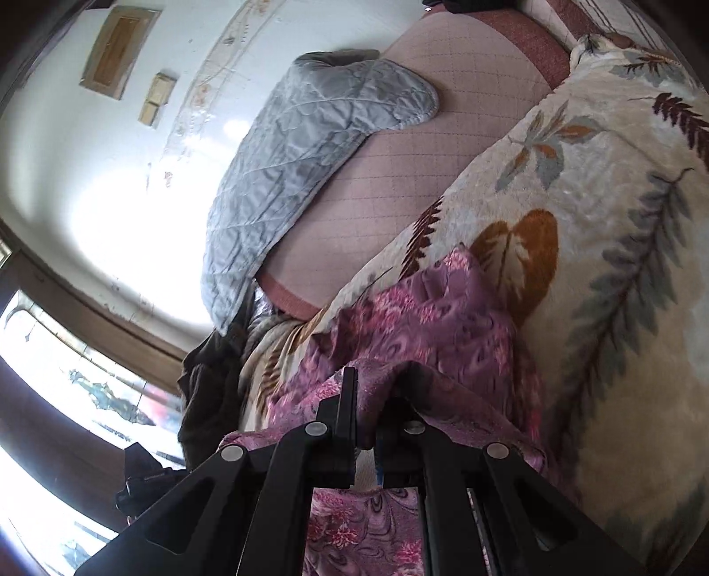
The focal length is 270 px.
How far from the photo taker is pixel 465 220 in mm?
282

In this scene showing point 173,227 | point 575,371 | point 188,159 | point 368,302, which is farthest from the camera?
point 173,227

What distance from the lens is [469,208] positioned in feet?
0.94

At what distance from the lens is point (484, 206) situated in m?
0.26

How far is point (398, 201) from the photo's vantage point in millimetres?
403

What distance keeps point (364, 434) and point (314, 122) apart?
359mm

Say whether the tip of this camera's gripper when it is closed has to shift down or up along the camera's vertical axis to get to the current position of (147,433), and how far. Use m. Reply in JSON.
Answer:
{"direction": "down", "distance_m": 0.531}

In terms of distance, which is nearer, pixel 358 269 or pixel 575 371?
pixel 575 371

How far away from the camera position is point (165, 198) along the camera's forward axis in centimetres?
67.1

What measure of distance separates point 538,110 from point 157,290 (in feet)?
4.48

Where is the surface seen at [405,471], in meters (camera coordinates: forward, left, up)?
(0.067, -0.013, -0.047)

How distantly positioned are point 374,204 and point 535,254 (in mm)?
281

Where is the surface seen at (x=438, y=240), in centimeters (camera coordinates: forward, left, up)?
(30.9, -9.5, 7.5)

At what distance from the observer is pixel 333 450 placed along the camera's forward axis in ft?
0.24

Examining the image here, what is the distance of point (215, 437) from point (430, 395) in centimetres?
64.8

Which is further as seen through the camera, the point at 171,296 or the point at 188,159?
the point at 171,296

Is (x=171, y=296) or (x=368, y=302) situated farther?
(x=171, y=296)

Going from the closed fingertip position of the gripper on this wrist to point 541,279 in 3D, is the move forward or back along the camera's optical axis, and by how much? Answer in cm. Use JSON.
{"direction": "forward", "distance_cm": 4.6}

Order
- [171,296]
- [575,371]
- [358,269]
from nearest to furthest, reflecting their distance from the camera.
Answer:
[575,371] < [358,269] < [171,296]

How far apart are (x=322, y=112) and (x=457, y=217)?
220 mm

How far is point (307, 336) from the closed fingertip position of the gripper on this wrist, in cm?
39.6

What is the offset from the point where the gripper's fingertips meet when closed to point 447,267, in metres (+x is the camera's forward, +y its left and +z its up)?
(0.111, -0.081, 0.070)

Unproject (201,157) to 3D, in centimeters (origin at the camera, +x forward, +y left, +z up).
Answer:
(58.6, 43.2, 40.3)

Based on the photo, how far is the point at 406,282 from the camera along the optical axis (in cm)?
28.6

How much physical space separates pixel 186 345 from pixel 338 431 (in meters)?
1.36

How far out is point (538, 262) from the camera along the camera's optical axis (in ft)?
0.60

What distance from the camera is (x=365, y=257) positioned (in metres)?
0.48
